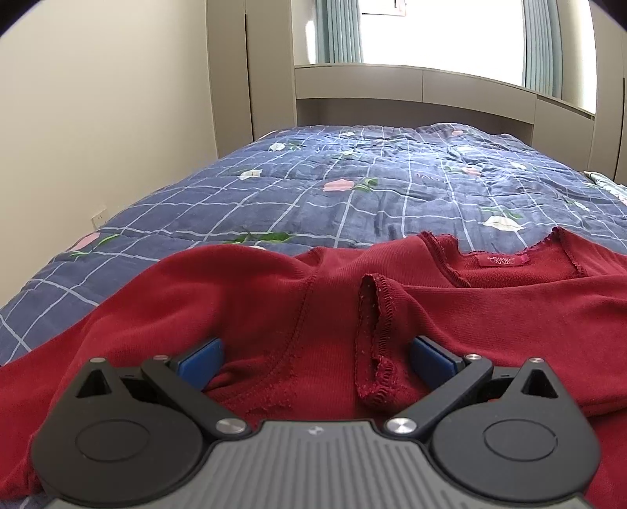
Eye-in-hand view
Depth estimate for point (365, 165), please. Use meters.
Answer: 0.476 m
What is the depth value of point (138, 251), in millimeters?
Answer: 250 mm
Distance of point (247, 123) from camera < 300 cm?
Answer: yes
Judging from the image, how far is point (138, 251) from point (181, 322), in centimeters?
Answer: 16.3 cm
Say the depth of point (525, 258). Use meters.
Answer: 0.215 m
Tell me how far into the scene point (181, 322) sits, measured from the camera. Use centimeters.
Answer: 13.6 cm
